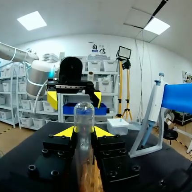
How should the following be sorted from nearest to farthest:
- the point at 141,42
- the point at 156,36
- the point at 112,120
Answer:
the point at 112,120
the point at 156,36
the point at 141,42

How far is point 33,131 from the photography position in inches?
70.25

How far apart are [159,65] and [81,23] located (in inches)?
105.19

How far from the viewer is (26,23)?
47.60 inches

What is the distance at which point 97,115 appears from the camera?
1.789m

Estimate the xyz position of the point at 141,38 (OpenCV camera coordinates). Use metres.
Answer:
(1.479, -1.747, 2.282)

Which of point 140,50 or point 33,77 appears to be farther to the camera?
point 140,50

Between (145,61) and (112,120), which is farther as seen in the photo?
(145,61)

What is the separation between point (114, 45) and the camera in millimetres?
2328

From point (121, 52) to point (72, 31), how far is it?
5.084 feet

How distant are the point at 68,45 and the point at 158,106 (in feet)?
8.563

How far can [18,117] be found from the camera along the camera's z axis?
169.3 cm

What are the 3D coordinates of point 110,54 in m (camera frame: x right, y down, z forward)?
(0.417, -1.112, 2.329)

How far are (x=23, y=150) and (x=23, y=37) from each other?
10.331 ft

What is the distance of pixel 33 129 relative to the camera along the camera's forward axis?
6.122ft

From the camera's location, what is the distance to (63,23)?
5.538 feet

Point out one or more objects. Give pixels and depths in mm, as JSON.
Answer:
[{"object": "single test tube", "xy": [83, 123], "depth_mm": 114}]

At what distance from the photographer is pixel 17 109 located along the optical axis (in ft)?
5.538
